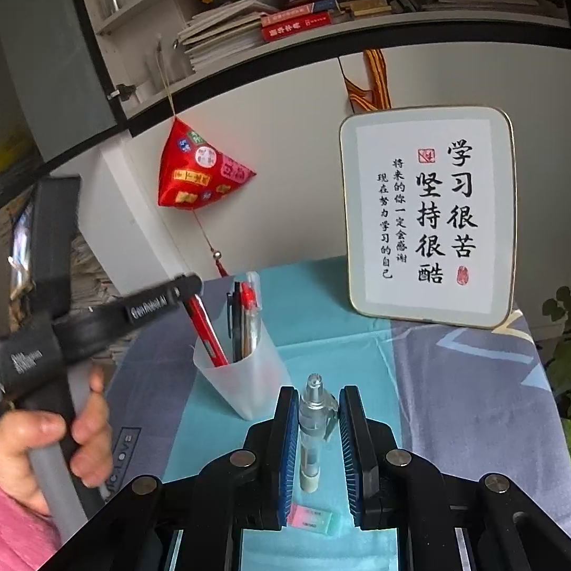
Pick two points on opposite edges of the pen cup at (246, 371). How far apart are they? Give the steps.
Physical size ≈ 6.9 cm
Endpoints: (214, 387), (279, 355)
Size in pixels = √((279 − 214)² + (387 − 355)²) = 72 px
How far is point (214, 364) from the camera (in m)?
0.284
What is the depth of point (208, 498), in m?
0.062
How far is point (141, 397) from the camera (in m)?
0.395
